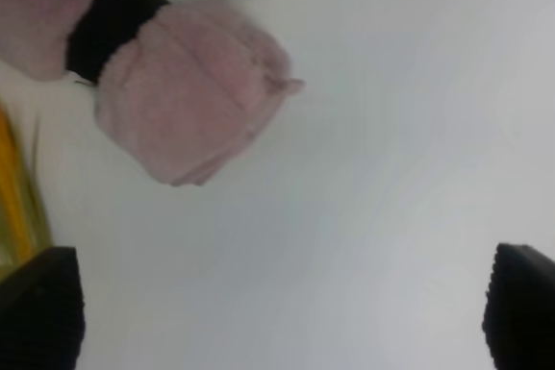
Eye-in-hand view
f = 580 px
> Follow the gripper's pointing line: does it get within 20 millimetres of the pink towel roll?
Nope
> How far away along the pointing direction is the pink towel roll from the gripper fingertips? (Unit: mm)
156 millimetres
